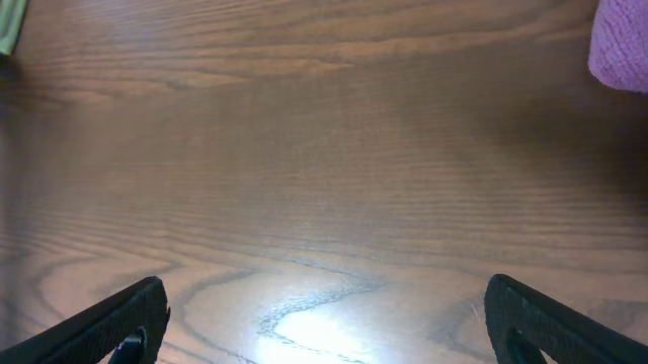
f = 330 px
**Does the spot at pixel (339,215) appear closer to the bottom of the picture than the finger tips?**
No

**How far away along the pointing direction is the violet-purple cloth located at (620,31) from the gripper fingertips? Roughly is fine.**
15 centimetres

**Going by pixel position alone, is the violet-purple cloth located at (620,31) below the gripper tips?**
No

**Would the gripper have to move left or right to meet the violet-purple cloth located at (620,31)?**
Right

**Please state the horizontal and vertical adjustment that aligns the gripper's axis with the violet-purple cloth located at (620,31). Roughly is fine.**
Right by 19 centimetres, then up by 7 centimetres

